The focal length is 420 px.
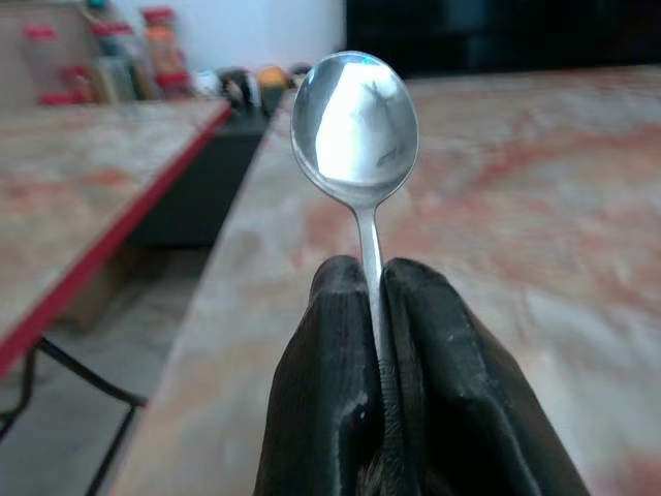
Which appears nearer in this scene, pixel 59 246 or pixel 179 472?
pixel 179 472

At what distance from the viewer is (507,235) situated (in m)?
0.310

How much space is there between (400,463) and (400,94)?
0.360 ft

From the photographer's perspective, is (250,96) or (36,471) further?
(250,96)

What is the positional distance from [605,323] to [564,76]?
0.831m

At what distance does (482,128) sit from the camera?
1.757ft

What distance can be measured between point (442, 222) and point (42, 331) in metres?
0.298

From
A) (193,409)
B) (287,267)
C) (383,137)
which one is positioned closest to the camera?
(383,137)

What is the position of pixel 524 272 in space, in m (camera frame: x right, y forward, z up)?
(0.129, 0.270, -0.022)

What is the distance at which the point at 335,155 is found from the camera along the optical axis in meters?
0.128

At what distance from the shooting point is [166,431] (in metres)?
0.188

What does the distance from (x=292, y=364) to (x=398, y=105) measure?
9.8 centimetres

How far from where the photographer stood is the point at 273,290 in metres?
0.269

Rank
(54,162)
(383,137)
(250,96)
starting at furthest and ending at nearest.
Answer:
(250,96) → (54,162) → (383,137)

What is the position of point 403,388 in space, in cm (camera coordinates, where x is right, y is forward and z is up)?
(1.3, 6.9, -2.5)

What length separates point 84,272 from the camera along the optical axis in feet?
1.048

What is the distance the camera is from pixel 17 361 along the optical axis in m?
0.249

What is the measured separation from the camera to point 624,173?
1.293 feet

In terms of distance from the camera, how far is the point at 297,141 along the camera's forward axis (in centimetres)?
13.0

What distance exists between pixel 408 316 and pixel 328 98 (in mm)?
85

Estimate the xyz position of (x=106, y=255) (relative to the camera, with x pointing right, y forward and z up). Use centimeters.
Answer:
(-18.9, 34.9, -1.4)

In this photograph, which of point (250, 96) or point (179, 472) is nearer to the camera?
point (179, 472)

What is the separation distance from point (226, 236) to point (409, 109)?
0.231 metres
